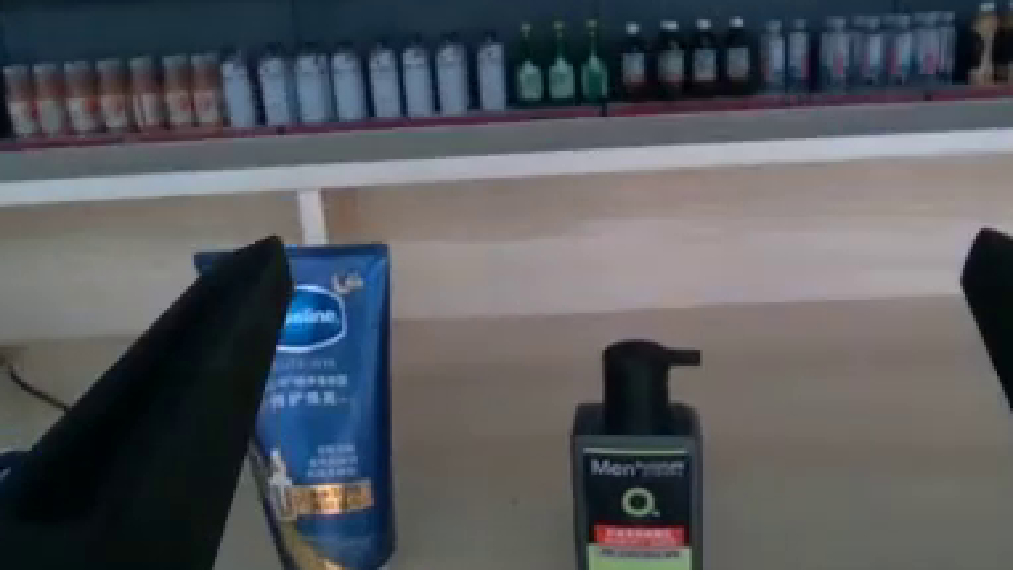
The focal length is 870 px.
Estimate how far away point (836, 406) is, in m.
0.59
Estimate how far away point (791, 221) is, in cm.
70.3
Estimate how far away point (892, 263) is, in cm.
71.9
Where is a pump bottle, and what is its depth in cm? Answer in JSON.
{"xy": [637, 481], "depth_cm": 39.9}
